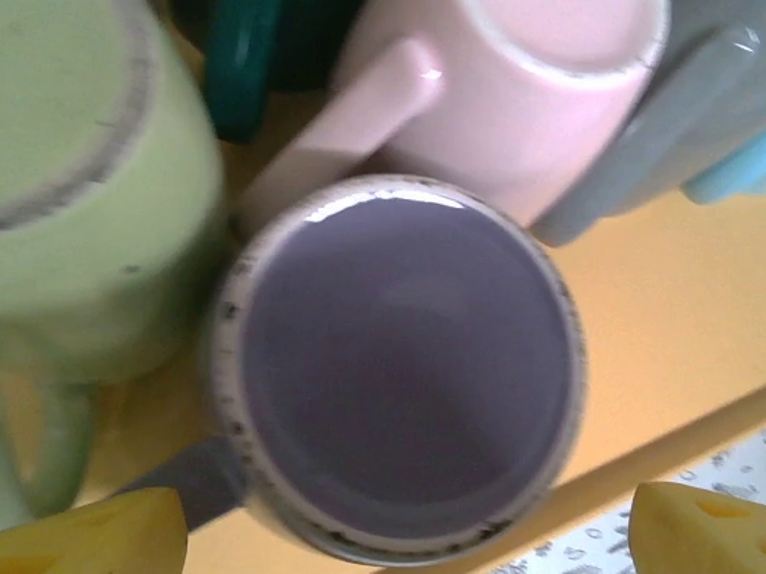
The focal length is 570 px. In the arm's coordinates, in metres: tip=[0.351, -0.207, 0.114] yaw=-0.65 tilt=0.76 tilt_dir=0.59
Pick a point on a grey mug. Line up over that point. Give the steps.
Grey mug: at (765, 19)
Spot straight below the gripper: (395, 507)
Gap right in the image ≈ 0.090 m
Gap up in the image ≈ 0.110 m
Image right, in the arm's axes = (cos(yaw), sin(yaw)) = (cos(-0.65), sin(-0.65)) = (0.796, -0.605)
Image up, in the arm's axes = (-sin(yaw), cos(yaw)) = (0.605, 0.796)
Move = gap right × image right + gap up × image up = 0.090 × (0.796, -0.605) + 0.110 × (0.605, 0.796) = (0.138, 0.033) m
New position = tip + move = (0.351, -0.207) + (0.138, 0.033) = (0.489, -0.174) m
Length of the move = √(0.138² + 0.033²) = 0.142 m
Lined up before moving (within 0.02 m)? 0.142 ≥ 0.02, so no
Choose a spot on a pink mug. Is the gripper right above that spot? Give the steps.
Pink mug: at (495, 66)
Spot straight below the gripper: (395, 507)
Gap right in the image ≈ 0.016 m
Gap up in the image ≈ 0.081 m
Image right, in the arm's axes = (cos(yaw), sin(yaw)) = (cos(-0.65), sin(-0.65)) = (0.796, -0.605)
Image up, in the arm's axes = (-sin(yaw), cos(yaw)) = (0.605, 0.796)
Move = gap right × image right + gap up × image up = 0.016 × (0.796, -0.605) + 0.081 × (0.605, 0.796) = (0.062, 0.055) m
New position = tip + move = (0.351, -0.207) + (0.062, 0.055) = (0.413, -0.152) m
Length of the move = √(0.062² + 0.055²) = 0.083 m
Lined up (within 0.02 m)? 0.083 ≥ 0.02, so no
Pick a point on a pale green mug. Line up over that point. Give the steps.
Pale green mug: at (75, 232)
Spot straight below the gripper: (395, 507)
Gap right in the image ≈ -0.053 m
Gap up in the image ≈ 0.042 m
Image right, in the arm's axes = (cos(yaw), sin(yaw)) = (cos(-0.65), sin(-0.65)) = (0.796, -0.605)
Image up, in the arm's axes = (-sin(yaw), cos(yaw)) = (0.605, 0.796)
Move = gap right × image right + gap up × image up = -0.053 × (0.796, -0.605) + 0.042 × (0.605, 0.796) = (-0.017, 0.065) m
New position = tip + move = (0.351, -0.207) + (-0.017, 0.065) = (0.334, -0.142) m
Length of the move = √((-0.017)² + 0.065²) = 0.067 m
Lined up before moving (within 0.02 m)? 0.067 ≥ 0.02, so no
